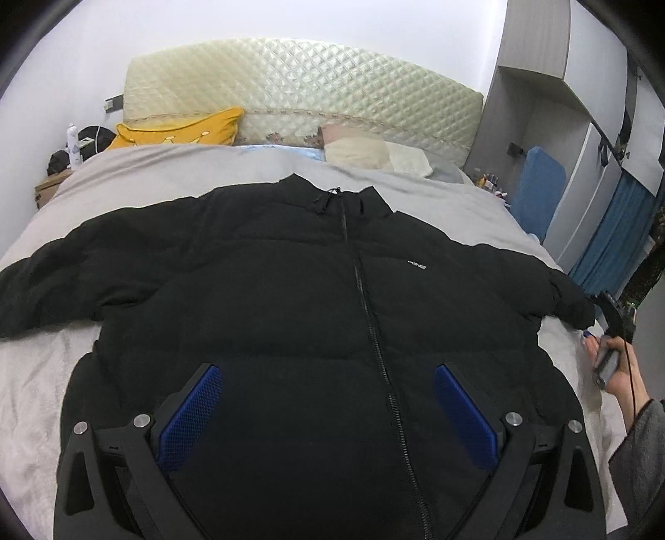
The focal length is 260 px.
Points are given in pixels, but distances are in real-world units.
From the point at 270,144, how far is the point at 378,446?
1.077 metres

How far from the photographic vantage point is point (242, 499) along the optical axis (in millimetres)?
108

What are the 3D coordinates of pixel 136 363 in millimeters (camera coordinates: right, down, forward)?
(-177, 80, 168)

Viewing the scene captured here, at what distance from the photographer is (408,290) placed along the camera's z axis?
0.308 m

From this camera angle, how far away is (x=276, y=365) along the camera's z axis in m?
0.203

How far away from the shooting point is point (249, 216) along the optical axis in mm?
357

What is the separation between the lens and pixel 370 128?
3.284 ft

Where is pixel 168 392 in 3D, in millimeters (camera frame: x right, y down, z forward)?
(-135, 98, 161)

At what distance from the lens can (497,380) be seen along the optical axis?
0.733 feet

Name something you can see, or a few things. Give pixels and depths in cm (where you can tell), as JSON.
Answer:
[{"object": "grey-white bed cover", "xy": [37, 374]}, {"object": "yellow pillow", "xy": [183, 131], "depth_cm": 75.2}, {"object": "quilted cream headboard", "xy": [299, 91], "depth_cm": 87.8}, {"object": "black puffer jacket", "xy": [291, 291], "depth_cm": 27.1}, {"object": "bottle", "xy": [73, 141]}, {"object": "blue curtain", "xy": [611, 237]}]

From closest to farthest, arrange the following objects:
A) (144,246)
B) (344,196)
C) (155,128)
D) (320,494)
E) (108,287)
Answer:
(320,494)
(108,287)
(144,246)
(344,196)
(155,128)

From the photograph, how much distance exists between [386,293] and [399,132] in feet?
3.301

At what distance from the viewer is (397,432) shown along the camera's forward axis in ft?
0.552

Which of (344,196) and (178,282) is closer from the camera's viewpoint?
(178,282)

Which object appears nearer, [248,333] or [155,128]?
[248,333]

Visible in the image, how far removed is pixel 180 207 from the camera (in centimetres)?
32.4

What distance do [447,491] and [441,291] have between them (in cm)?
24.6

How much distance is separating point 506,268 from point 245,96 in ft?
3.554
